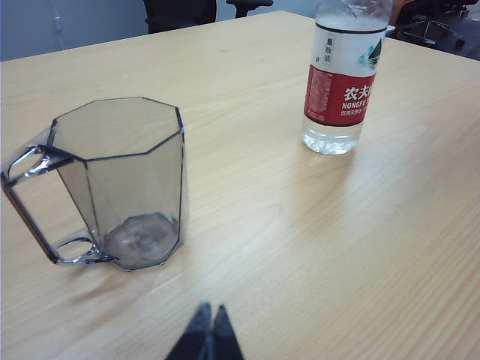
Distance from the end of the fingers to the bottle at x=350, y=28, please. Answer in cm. 27.8 centimeters
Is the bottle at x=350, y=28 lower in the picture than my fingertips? no
